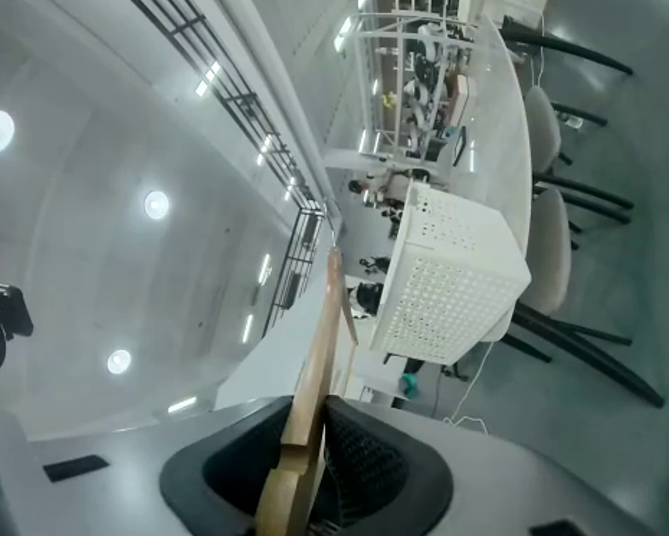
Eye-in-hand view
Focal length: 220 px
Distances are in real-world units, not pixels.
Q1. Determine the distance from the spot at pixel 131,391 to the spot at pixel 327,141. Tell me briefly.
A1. Best guess: 6.42 m.

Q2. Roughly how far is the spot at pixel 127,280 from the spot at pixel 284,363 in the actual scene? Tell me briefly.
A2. 3.30 m

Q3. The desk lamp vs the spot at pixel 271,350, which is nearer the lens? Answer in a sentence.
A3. I'd need a view that shows the desk lamp, and this one doesn't.

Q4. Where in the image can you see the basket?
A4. 452,277

